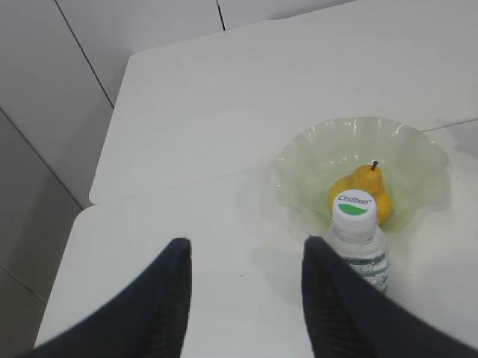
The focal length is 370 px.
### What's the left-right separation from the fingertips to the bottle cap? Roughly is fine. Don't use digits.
Right: nine centimetres

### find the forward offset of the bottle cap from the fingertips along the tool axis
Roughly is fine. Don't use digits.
Fifteen centimetres

